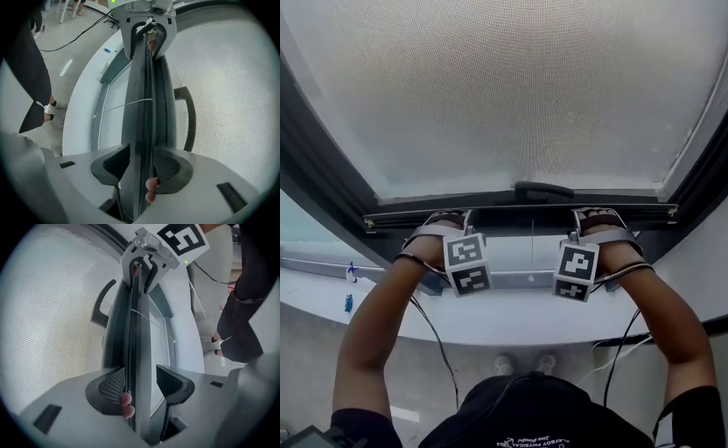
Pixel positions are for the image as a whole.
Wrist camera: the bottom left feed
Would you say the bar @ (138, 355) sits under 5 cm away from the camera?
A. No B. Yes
A
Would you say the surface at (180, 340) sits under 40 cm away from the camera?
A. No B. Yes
A
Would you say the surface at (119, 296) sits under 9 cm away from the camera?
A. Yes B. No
B
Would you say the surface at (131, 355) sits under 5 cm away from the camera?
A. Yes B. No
B
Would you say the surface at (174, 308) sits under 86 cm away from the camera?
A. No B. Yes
B
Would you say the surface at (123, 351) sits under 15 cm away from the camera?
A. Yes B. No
A
